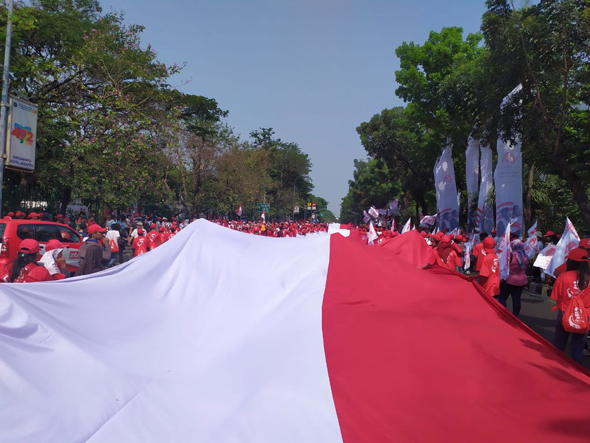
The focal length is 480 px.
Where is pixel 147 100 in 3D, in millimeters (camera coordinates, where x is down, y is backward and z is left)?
(-5633, -22609, 6896)

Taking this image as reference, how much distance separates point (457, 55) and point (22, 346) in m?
25.8

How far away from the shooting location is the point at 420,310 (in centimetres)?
565

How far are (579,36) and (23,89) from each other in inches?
815

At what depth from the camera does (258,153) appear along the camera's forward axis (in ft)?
187

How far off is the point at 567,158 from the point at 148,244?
12.9 m

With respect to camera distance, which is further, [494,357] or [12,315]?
[494,357]

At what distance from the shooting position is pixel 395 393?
3.91 m

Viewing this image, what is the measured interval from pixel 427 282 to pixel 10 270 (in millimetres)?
5332

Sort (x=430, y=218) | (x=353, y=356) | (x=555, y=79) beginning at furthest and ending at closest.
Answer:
1. (x=430, y=218)
2. (x=555, y=79)
3. (x=353, y=356)

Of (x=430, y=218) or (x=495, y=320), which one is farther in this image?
(x=430, y=218)

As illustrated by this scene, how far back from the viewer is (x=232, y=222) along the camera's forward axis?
29.1 metres

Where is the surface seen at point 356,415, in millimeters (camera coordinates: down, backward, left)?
(1447, -3615, -462)

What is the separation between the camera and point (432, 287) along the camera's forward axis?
6.40 meters

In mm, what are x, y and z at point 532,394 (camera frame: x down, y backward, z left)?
(1442, -4035, -1975)

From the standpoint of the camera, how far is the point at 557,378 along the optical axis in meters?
4.32

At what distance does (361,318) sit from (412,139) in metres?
31.1

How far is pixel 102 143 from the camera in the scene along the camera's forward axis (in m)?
19.0

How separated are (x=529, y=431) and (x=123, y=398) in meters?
3.02

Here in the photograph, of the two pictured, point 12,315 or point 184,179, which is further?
point 184,179

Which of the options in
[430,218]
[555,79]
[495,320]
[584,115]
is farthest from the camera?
[430,218]

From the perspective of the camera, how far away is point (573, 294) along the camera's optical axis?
19.2ft

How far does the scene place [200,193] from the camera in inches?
1495
